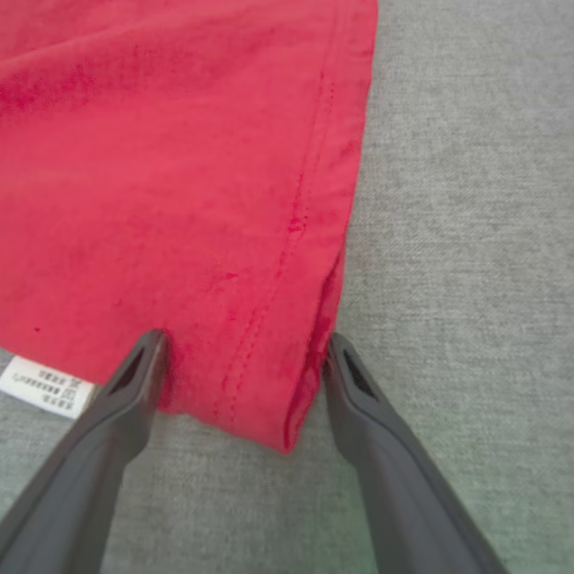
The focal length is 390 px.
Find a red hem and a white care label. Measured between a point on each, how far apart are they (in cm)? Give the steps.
Red hem: pixel (277, 271), depth ~ 11.1 cm
White care label: pixel (45, 386), depth ~ 11.1 cm
Gap across the image ~ 7.3 cm
Depth gap = 11.1 - 11.1 = 0.0 cm
Straight-line distance = sqrt(gap across the image**2 + depth gap**2) = sqrt(7.3**2 + 0.0**2) = 7.3 cm
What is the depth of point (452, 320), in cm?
10.2
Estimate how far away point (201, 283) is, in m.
0.113
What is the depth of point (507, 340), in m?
0.097
